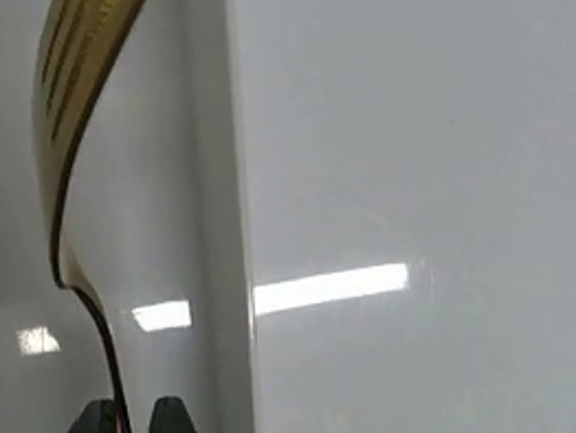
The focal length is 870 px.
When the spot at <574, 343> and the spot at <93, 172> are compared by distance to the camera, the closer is the spot at <93, 172>.
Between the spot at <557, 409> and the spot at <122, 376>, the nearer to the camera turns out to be the spot at <122, 376>.
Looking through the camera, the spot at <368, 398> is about 19.7 cm away.
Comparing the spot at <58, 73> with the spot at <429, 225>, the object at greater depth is the spot at <429, 225>.
